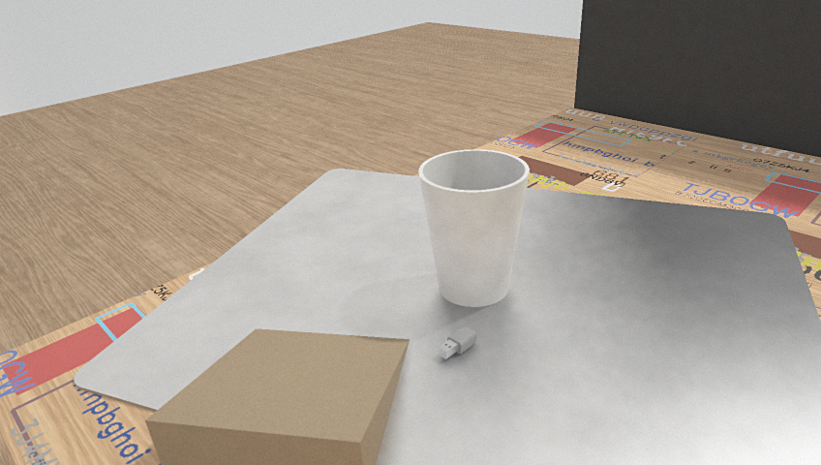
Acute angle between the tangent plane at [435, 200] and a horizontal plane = 83°
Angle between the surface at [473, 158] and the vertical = 7°
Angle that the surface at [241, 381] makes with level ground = 17°
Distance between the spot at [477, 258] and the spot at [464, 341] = 6 cm
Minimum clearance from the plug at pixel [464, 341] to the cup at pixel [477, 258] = 4 cm
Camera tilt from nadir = 61°
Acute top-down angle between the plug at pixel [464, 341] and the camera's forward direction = 48°
